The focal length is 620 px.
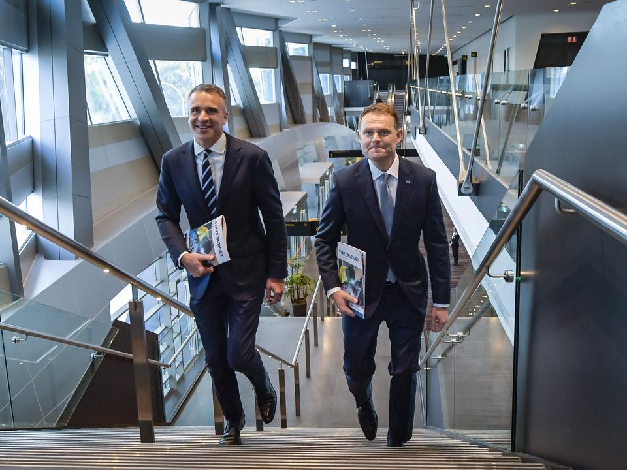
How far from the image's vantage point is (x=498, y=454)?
2540mm

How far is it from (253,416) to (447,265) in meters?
4.81

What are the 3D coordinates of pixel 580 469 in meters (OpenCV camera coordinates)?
(0.80, 0.70, 1.82)

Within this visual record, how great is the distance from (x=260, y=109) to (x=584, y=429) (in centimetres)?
2099

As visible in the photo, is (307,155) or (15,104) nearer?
(15,104)

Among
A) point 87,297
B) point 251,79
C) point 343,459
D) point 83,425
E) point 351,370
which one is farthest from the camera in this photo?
point 251,79

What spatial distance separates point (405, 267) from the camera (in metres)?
2.68

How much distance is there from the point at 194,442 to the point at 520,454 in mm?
1512

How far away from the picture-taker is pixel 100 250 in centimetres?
1004

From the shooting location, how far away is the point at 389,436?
306cm

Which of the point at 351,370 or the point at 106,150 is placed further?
the point at 106,150

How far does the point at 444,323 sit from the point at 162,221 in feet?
4.61

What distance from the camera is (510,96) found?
4.59m

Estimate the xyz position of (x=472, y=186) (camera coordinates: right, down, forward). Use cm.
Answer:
(140, -43, 538)

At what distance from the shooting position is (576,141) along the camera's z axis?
6.33 feet

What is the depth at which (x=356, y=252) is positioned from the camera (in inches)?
101

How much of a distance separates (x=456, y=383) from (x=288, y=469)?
218cm

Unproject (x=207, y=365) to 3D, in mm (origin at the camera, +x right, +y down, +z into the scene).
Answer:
(-510, 626, 2967)

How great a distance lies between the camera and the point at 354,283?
2642mm

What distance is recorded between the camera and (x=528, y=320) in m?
2.37

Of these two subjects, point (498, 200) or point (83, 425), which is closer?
point (498, 200)

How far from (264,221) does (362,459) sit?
3.72 ft

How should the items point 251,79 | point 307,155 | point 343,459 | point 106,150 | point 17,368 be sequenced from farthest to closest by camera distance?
point 307,155 > point 251,79 > point 106,150 > point 17,368 > point 343,459
